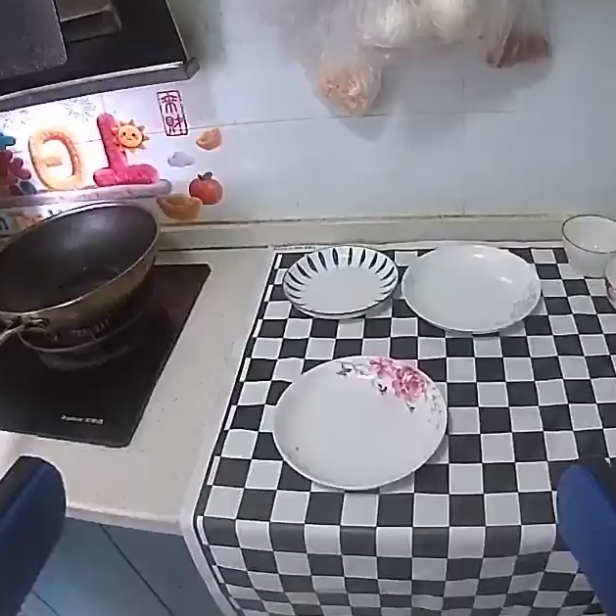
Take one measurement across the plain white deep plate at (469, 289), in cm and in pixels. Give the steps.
Physical size ≈ 18.2 cm
Edge pixels: (400, 288), (542, 288)
Size in the image = 542 - 400 = 142 px
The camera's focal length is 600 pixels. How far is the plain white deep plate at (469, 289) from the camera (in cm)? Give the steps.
Distance from the camera = focal length * physical size / size in the image = 600 * 18.2 / 142 = 76.9 cm
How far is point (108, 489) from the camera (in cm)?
57.6
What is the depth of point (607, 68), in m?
0.67
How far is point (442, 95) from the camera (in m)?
0.74
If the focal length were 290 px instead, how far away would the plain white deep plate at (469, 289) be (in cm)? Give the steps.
Distance from the camera = focal length * physical size / size in the image = 290 * 18.2 / 142 = 37.2 cm
